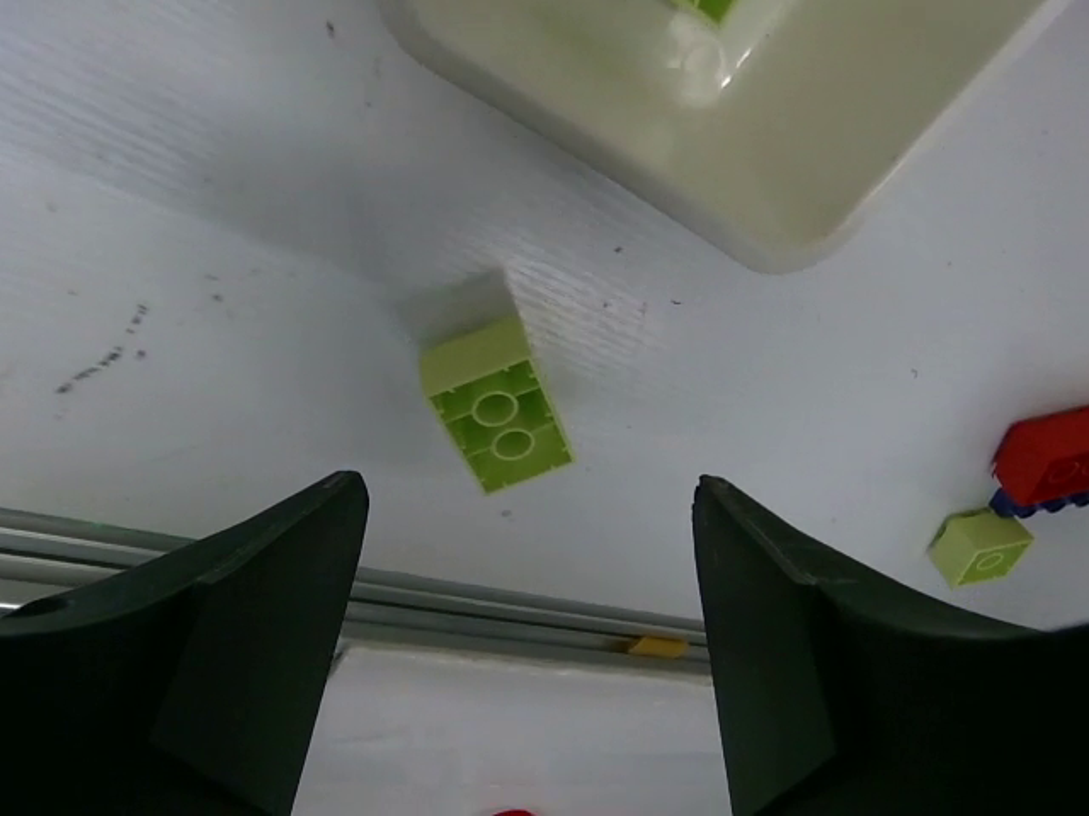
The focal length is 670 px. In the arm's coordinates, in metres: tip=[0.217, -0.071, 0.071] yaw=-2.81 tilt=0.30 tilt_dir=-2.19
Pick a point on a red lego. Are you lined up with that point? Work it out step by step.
Red lego: at (1042, 459)
Going straight down, the gripper lands at: (484, 370)
Offset right in the picture ≈ 0.229 m
Offset up in the picture ≈ -0.084 m
Picture right, in the arm's axes = (cos(yaw), sin(yaw)) = (cos(-2.81), sin(-2.81)) = (-0.946, -0.326)
Picture up, in the arm's axes = (-sin(yaw), cos(yaw)) = (0.326, -0.946)
Move = offset right * picture right + offset up * picture up = 0.229 * (-0.946, -0.326) + (-0.084) * (0.326, -0.946) = (-0.244, 0.005) m
Target = tip + move = (0.217, -0.071) + (-0.244, 0.005) = (-0.027, -0.066) m
Distance to move = sqrt((-0.244)^2 + 0.005^2) = 0.244 m
Lined up (within 0.02 m)? 0.244 >= 0.02, so no
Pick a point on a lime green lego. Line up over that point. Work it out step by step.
Lime green lego: at (482, 383)
Going straight down, the gripper lands at: (484, 370)
Offset right in the picture ≈ 0.000 m
Offset up in the picture ≈ -0.004 m
Picture right, in the arm's axes = (cos(yaw), sin(yaw)) = (cos(-2.81), sin(-2.81)) = (-0.946, -0.326)
Picture up, in the arm's axes = (-sin(yaw), cos(yaw)) = (0.326, -0.946)
Move = offset right * picture right + offset up * picture up = 0.000 * (-0.946, -0.326) + (-0.004) * (0.326, -0.946) = (-0.001, 0.004) m
Target = tip + move = (0.217, -0.071) + (-0.001, 0.004) = (0.216, -0.067) m
Distance to move = sqrt((-0.001)^2 + 0.004^2) = 0.004 m
Lined up already (within 0.02 m)? 0.004 < 0.02, so yes
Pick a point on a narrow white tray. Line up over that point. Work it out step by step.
Narrow white tray: at (766, 153)
Going straight down, the gripper lands at: (484, 370)
Offset right in the picture ≈ 0.062 m
Offset up in the picture ≈ 0.060 m
Picture right, in the arm's axes = (cos(yaw), sin(yaw)) = (cos(-2.81), sin(-2.81)) = (-0.946, -0.326)
Picture up, in the arm's axes = (-sin(yaw), cos(yaw)) = (0.326, -0.946)
Move = offset right * picture right + offset up * picture up = 0.062 * (-0.946, -0.326) + 0.060 * (0.326, -0.946) = (-0.039, -0.077) m
Target = tip + move = (0.217, -0.071) + (-0.039, -0.077) = (0.178, -0.148) m
Distance to move = sqrt((-0.039)^2 + (-0.077)^2) = 0.086 m
Lined up already (within 0.02 m)? 0.086 >= 0.02, so no
